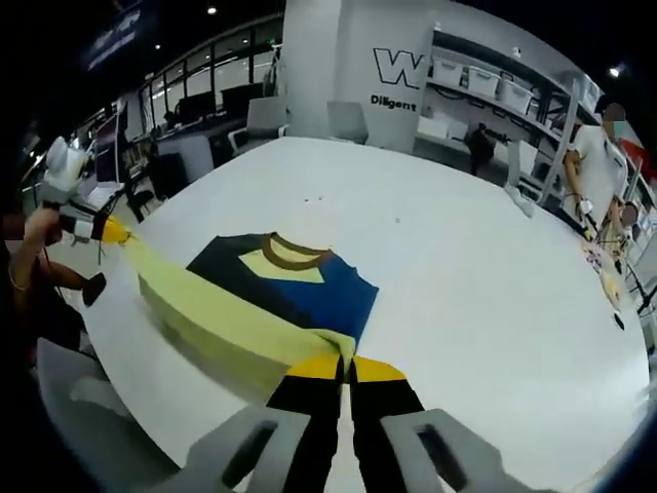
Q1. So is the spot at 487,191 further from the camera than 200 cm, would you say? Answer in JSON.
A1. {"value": false}

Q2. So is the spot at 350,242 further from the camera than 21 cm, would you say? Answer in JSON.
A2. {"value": true}

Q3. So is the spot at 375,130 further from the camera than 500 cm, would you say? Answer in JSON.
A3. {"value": false}

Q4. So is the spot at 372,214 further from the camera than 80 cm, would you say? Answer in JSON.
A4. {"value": false}

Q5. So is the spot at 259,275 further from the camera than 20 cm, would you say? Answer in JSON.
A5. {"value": true}

